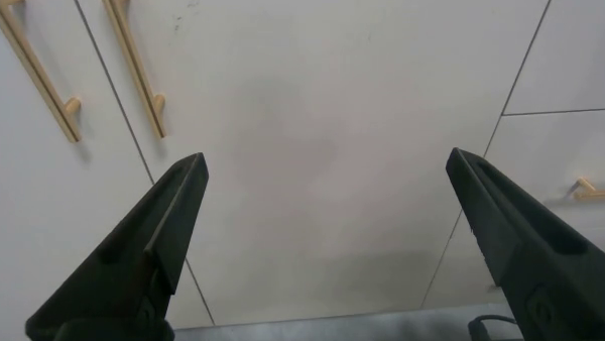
Prompt: Check if pixel (522,55) is closer to camera than pixel (4,250).
Response: Yes

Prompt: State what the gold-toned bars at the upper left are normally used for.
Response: They are handles, used for pulling doors or drawers open.

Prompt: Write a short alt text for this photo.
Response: Robot gripper facing pale cabinet fronts

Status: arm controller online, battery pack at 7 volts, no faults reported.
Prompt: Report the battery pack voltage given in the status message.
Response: The battery pack is at 7 volts.

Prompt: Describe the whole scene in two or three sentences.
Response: Flat, pale panels separated by thin dark seams fill most of the view, with gold-toned bar handles on the left and another at the right edge. Two dark gripper fingers reach in from the lower left and lower right. A grey strip runs along the bottom, with a dark curved object near the right finger.

Prompt: Roughly how far is the cabinet door at (316,102) from pixel (329,172) in the actual scene?
Response: 9.4 cm

